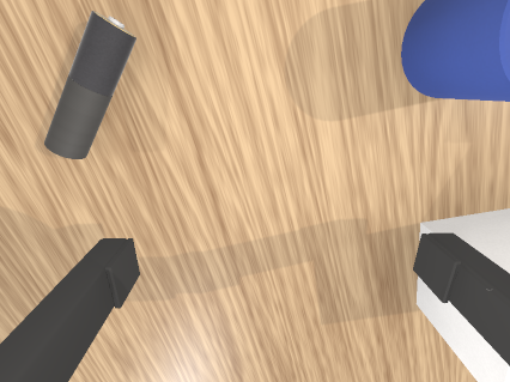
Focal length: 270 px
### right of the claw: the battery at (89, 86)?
no

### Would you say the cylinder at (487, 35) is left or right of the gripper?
Right.

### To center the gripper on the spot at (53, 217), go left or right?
Left, that's it.

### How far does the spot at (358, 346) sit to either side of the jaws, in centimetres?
5.2 centimetres right or so.

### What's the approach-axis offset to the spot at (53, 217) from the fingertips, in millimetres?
Looks like 22 millimetres.

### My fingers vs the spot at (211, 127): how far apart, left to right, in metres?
It's 0.026 metres left.

